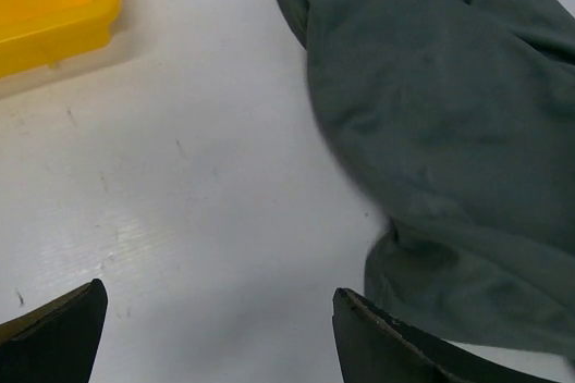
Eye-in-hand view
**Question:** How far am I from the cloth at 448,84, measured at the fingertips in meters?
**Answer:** about 0.327m

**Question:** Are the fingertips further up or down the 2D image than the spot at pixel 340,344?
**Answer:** up

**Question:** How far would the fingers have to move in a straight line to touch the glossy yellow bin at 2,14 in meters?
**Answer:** about 0.313m

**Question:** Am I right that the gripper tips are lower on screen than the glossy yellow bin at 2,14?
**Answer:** yes

